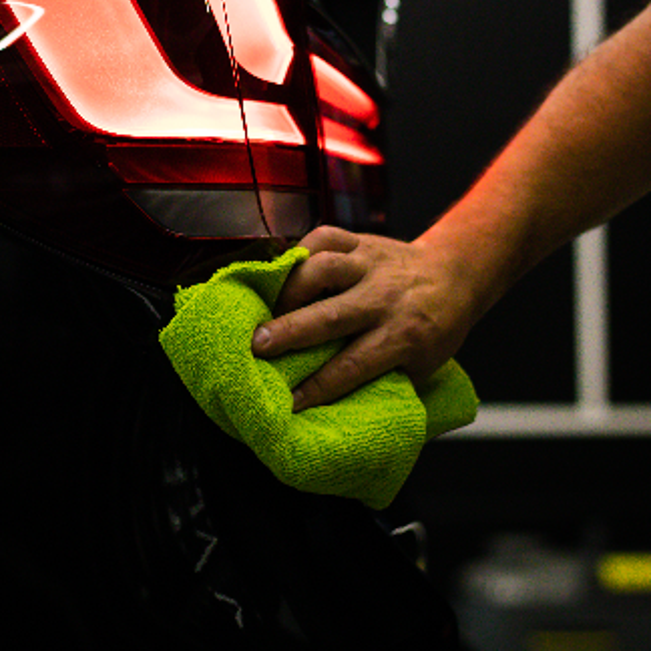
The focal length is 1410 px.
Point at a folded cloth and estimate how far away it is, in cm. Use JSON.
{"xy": [262, 392], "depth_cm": 95.7}
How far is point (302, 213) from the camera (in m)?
1.044
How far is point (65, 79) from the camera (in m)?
0.965
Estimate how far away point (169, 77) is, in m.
0.983
